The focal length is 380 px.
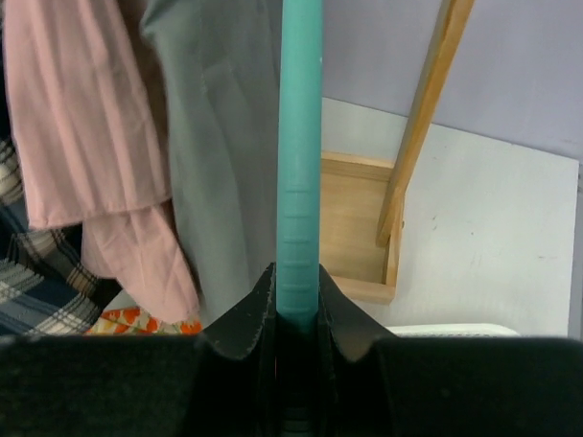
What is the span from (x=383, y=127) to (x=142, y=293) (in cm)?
56.5

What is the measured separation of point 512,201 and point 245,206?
567 mm

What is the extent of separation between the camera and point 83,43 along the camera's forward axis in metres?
0.233

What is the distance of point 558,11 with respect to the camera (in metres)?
0.484

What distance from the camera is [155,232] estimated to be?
0.296m

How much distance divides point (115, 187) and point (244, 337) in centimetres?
23.0

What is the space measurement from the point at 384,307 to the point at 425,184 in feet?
0.789

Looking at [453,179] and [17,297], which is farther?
[453,179]

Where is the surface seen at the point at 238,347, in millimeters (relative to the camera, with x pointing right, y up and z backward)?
(-10, -24, -69)

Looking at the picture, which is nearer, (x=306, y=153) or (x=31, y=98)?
(x=306, y=153)

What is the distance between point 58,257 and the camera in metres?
0.354

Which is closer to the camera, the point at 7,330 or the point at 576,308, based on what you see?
the point at 7,330

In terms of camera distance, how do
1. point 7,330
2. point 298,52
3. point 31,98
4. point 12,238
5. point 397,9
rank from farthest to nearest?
1. point 397,9
2. point 7,330
3. point 12,238
4. point 31,98
5. point 298,52

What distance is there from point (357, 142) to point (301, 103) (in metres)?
0.659

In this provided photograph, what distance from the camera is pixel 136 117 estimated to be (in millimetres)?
261

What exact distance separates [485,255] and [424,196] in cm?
14.0

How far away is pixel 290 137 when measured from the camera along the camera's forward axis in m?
0.088

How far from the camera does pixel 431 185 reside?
66.9 centimetres

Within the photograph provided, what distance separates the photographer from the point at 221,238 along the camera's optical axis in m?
0.261

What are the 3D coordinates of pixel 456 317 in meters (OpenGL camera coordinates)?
(0.252, -0.151, -0.562)

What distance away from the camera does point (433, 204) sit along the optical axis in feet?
2.137

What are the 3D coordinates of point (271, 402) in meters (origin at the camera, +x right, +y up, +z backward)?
(-0.004, -0.041, -0.082)

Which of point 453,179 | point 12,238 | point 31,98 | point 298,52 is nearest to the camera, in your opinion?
point 298,52
